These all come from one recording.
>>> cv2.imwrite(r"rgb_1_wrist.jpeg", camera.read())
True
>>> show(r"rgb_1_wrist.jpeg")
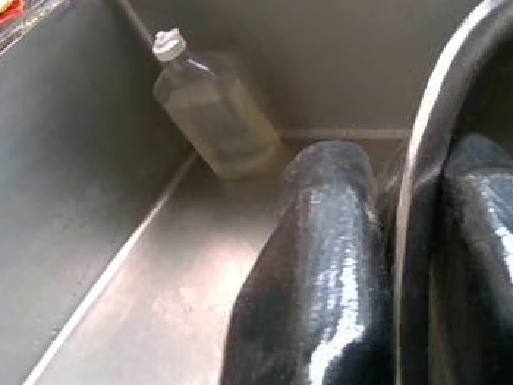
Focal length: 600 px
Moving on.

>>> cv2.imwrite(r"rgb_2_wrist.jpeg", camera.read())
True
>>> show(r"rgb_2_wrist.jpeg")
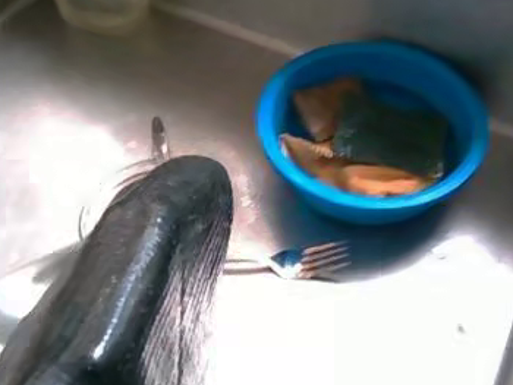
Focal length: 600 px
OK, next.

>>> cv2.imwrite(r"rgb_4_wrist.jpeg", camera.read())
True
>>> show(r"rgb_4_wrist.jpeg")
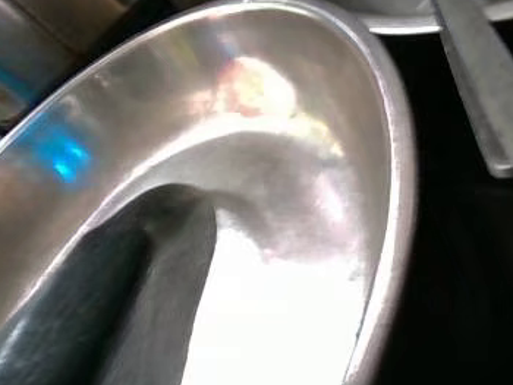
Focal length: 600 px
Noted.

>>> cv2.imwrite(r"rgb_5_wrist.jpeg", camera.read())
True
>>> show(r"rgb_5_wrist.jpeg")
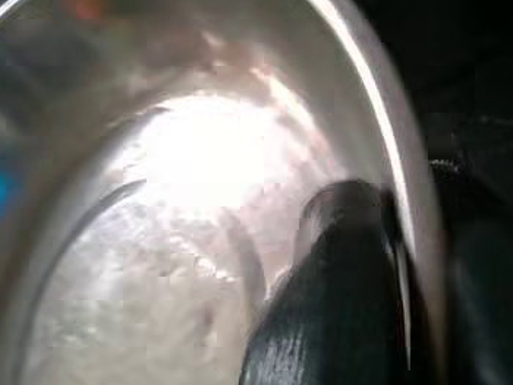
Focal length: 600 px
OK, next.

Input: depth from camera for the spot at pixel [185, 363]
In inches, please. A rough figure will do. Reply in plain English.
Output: From the viewpoint of this photo, the spot at pixel [185, 363] is 5 inches away.
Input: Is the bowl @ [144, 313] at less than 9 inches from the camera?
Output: yes
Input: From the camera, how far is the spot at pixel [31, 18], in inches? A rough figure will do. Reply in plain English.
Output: The depth of the spot at pixel [31, 18] is 7 inches.
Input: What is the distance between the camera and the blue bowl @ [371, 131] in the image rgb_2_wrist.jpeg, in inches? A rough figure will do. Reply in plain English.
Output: The distance between the camera and the blue bowl @ [371, 131] in the image rgb_2_wrist.jpeg comes out to 16 inches.
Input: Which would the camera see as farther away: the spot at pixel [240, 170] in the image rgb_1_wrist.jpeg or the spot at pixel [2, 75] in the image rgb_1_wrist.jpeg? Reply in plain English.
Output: Of the spot at pixel [240, 170] in the image rgb_1_wrist.jpeg and the spot at pixel [2, 75] in the image rgb_1_wrist.jpeg, the more distant from the viewpoint is the spot at pixel [240, 170] in the image rgb_1_wrist.jpeg.
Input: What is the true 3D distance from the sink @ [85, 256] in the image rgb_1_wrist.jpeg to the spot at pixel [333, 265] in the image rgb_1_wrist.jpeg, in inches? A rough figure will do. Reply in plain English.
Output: The distance from the sink @ [85, 256] in the image rgb_1_wrist.jpeg to the spot at pixel [333, 265] in the image rgb_1_wrist.jpeg is 21 inches.
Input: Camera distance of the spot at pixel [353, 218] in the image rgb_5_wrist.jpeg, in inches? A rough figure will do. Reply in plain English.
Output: The spot at pixel [353, 218] in the image rgb_5_wrist.jpeg has a depth from the camera of 3 inches.
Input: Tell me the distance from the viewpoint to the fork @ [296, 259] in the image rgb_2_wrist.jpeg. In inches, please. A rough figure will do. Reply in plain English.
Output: The camera depth at the fork @ [296, 259] in the image rgb_2_wrist.jpeg is 15 inches.
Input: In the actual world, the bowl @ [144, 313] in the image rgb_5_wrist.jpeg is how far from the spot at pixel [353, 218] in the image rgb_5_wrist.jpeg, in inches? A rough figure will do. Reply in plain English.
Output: The estimated distance from the spot at pixel [353, 218] in the image rgb_5_wrist.jpeg to the bowl @ [144, 313] in the image rgb_5_wrist.jpeg is 4 inches.
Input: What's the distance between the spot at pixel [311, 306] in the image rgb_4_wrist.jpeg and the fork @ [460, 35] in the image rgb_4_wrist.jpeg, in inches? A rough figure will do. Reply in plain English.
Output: Going straight from the spot at pixel [311, 306] in the image rgb_4_wrist.jpeg to the fork @ [460, 35] in the image rgb_4_wrist.jpeg covers 3 inches.
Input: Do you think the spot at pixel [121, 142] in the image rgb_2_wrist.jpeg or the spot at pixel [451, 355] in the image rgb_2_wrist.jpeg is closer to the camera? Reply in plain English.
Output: In the comparison between the spot at pixel [121, 142] in the image rgb_2_wrist.jpeg and the spot at pixel [451, 355] in the image rgb_2_wrist.jpeg, the closer to the camera is the spot at pixel [451, 355] in the image rgb_2_wrist.jpeg.
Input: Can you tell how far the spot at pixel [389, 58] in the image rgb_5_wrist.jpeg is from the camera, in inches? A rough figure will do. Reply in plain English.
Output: Measured from the camera, the spot at pixel [389, 58] in the image rgb_5_wrist.jpeg is 3 inches away.
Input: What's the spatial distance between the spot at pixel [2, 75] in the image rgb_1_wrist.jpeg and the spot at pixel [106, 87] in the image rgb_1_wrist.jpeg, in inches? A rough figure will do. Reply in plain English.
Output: The direct distance between the spot at pixel [2, 75] in the image rgb_1_wrist.jpeg and the spot at pixel [106, 87] in the image rgb_1_wrist.jpeg works out to 4 inches.
